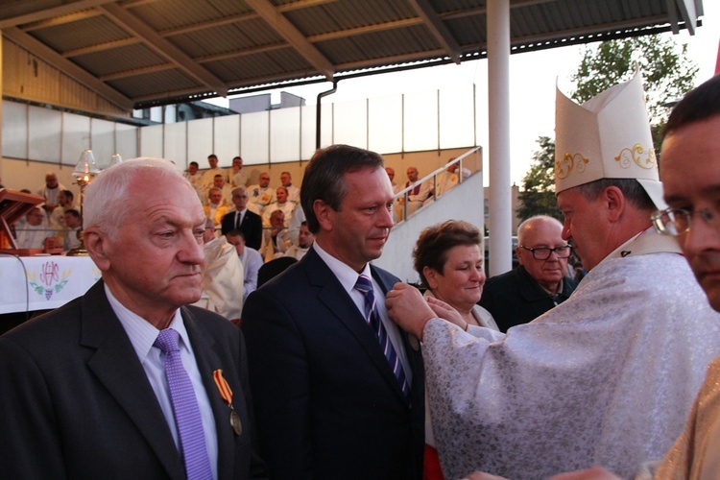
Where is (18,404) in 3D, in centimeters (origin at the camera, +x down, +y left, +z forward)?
(37, 77, 147)

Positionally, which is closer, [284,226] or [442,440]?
[442,440]

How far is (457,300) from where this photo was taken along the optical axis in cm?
322

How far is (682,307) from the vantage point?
1.87m

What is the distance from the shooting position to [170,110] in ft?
74.1

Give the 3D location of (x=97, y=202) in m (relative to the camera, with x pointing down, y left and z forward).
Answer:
(-0.10, 0.71, 1.76)

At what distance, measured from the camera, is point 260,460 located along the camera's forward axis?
2.04m

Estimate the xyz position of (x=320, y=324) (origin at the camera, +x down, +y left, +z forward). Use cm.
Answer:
(28, 13, 220)

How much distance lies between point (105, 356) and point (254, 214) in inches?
348

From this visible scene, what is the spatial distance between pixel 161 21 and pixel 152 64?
218cm

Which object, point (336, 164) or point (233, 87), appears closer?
point (336, 164)

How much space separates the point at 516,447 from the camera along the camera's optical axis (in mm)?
1960

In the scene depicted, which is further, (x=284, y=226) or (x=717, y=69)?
(x=284, y=226)

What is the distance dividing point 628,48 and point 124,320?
69.8ft

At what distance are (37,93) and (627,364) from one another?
17876mm

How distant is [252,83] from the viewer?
15719mm

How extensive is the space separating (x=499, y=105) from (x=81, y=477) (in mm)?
9002

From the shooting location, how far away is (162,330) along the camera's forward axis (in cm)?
180

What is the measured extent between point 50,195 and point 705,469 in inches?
567

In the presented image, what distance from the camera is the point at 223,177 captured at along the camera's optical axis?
15.5 meters

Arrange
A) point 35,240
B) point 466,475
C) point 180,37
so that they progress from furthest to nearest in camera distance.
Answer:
point 180,37 → point 35,240 → point 466,475

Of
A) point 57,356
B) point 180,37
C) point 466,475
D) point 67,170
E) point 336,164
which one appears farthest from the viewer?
point 67,170

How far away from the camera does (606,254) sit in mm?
2145
